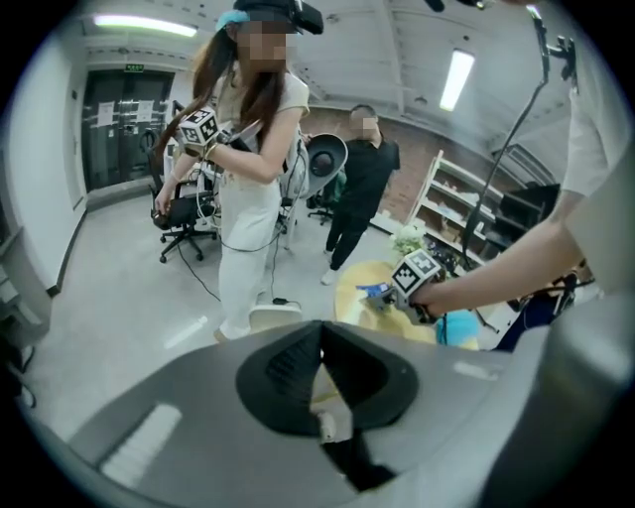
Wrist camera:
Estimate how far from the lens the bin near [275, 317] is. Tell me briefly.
Somewhere near 1.5ft.
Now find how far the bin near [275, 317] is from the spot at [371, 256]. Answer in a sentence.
It's about 6.7ft.
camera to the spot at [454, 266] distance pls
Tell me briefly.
Around 7.4ft.
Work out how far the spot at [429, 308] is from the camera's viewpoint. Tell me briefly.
Roughly 0.9ft from the viewpoint.
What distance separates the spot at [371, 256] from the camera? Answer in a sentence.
I'd estimate 7.4ft.
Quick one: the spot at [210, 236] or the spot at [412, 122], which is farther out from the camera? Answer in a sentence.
The spot at [412, 122] is deeper.
